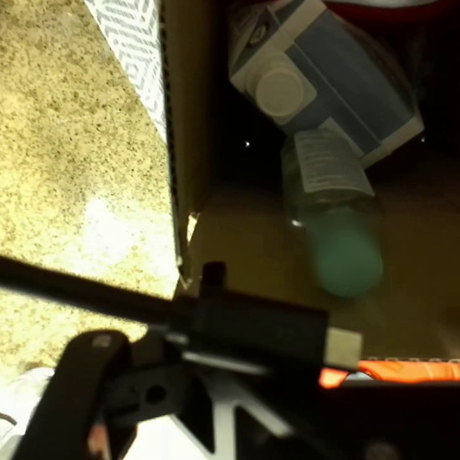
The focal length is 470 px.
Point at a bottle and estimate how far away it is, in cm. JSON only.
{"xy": [332, 206], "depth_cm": 18.1}
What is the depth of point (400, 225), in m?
0.211
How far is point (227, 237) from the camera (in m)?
0.199
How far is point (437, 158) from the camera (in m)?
0.340
